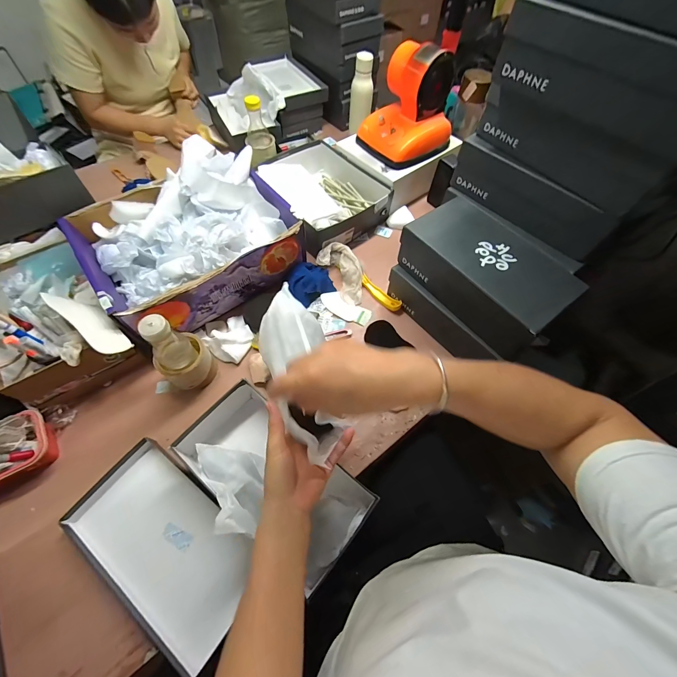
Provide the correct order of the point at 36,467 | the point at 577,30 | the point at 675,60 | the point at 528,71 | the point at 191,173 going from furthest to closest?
the point at 191,173
the point at 36,467
the point at 528,71
the point at 577,30
the point at 675,60

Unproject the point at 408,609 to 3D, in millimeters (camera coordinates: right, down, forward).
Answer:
(66, 251, 287)

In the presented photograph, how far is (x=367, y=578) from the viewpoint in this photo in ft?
1.264

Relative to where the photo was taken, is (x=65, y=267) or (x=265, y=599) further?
(x=65, y=267)

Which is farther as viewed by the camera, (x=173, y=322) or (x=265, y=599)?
(x=173, y=322)

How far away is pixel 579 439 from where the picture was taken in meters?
0.285

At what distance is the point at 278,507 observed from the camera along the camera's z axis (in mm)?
342

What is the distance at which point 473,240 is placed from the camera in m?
0.574

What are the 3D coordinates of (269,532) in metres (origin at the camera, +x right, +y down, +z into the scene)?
(-0.073, 0.208, 0.330)

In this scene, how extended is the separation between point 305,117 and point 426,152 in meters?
0.512

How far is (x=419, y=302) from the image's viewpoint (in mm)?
655

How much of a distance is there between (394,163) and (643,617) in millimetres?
877

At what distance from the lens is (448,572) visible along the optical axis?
0.299 metres

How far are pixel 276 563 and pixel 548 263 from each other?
617mm

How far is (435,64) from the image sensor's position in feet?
2.368

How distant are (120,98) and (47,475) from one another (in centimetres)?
109.6

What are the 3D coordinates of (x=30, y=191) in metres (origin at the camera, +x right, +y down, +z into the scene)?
(-0.612, -0.292, 0.615)

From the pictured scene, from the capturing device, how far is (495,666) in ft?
0.668

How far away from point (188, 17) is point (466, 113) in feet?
7.001

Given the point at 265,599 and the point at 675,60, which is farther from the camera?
the point at 675,60

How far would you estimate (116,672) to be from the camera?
0.421m

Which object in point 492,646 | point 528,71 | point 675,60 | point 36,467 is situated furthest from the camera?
point 36,467

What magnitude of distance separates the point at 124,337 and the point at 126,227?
0.271m
